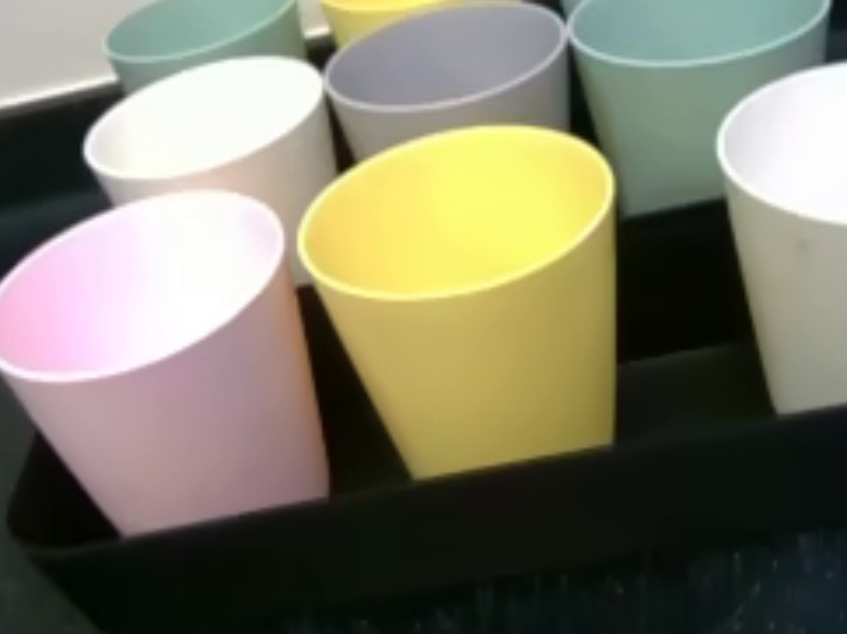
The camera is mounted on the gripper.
true width of the pink cup at 166,355 ... 68 mm
